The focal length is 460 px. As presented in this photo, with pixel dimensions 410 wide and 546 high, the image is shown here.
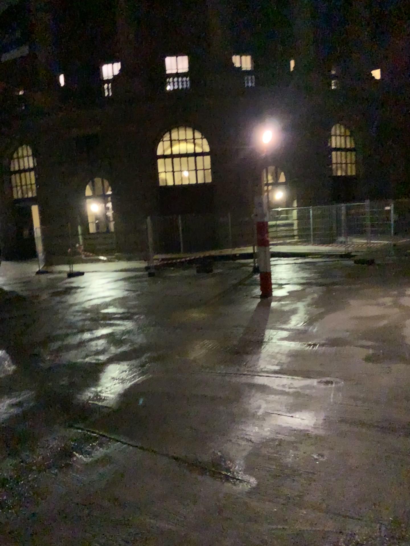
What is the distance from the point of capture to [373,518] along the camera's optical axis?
2.15m

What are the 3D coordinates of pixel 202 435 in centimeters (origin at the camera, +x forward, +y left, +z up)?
(310, 1, -115)

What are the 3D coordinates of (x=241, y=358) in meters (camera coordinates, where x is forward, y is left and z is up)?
(4.87, -0.40, -0.98)

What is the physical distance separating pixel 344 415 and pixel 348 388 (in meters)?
0.56

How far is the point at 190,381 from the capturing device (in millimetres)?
4215

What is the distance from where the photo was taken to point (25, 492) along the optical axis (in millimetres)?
2523

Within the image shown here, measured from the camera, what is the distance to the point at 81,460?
284cm

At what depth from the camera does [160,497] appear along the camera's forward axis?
95.3 inches

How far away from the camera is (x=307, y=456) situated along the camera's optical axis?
274cm

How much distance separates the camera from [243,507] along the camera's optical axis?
2293 millimetres

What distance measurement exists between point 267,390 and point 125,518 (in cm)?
188

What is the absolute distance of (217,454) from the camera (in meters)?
2.83

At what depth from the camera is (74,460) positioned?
285cm

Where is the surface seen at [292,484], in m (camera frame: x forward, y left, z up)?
(2.46, -0.48, -1.17)
